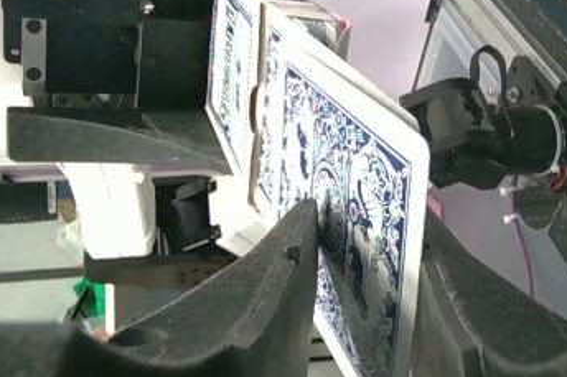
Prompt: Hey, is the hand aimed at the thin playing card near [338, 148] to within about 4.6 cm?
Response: Yes

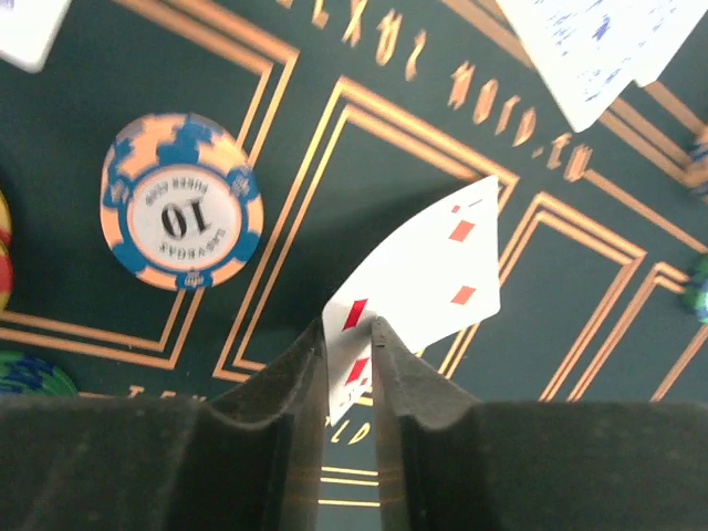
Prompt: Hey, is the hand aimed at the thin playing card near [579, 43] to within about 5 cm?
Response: No

